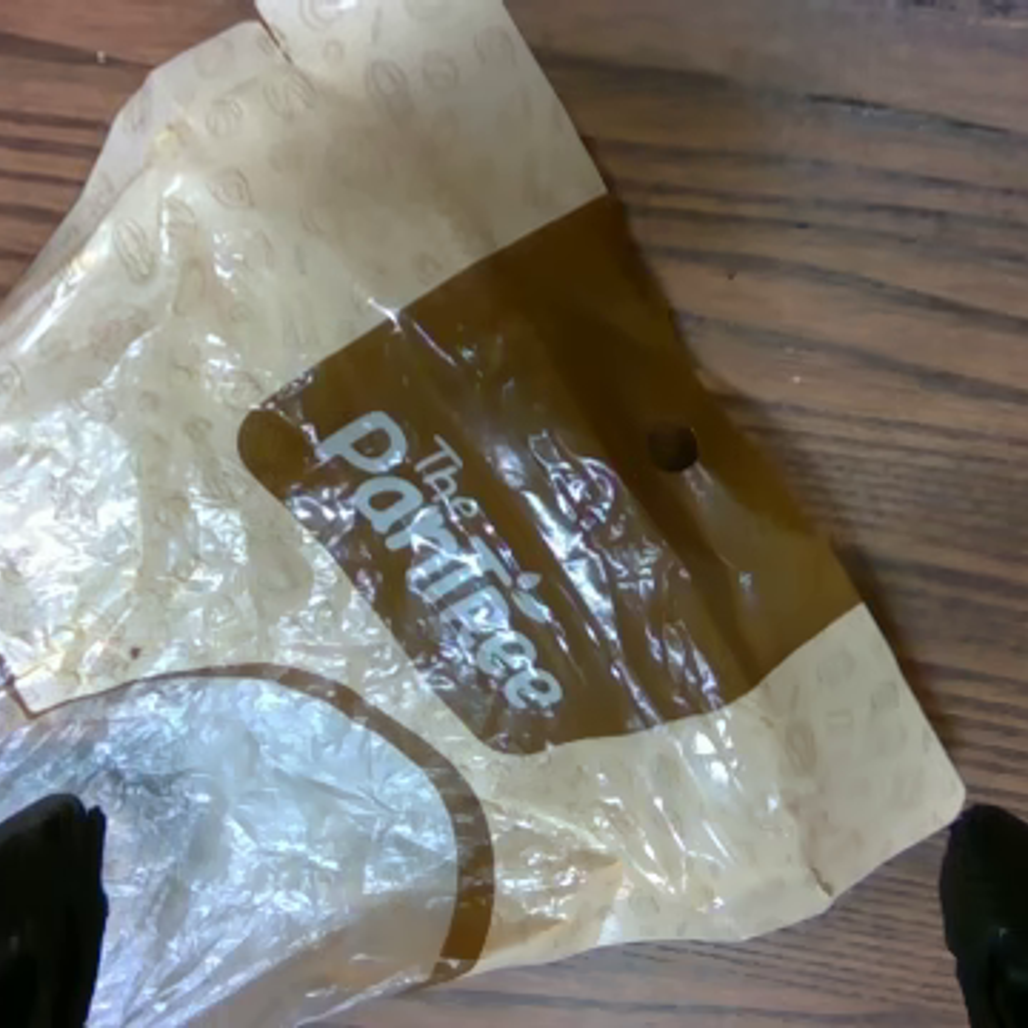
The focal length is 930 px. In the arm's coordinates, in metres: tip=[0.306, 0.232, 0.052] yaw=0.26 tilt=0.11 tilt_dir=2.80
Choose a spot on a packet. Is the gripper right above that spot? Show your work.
Packet: pixel (315, 561)
Going straight down, the gripper lands at: (572, 641)
Offset right in the image: about -0.037 m
Offset up in the image: about 0.011 m
Image right, in the arm's axes = (cos(yaw), sin(yaw)) = (cos(0.26), sin(0.26)) = (0.966, 0.257)
Image up, in the arm's axes = (-sin(yaw), cos(yaw)) = (-0.257, 0.966)
Move = offset right * image right + offset up * image up = -0.037 * (0.966, 0.257) + 0.011 * (-0.257, 0.966) = (-0.039, 0.001) m
Target = tip + move = (0.306, 0.232) + (-0.039, 0.001) = (0.267, 0.233) m
Length of the move = sqrt((-0.039)^2 + 0.001^2) = 0.039 m
Lined up (within 0.02 m)? 0.039 >= 0.02, so no
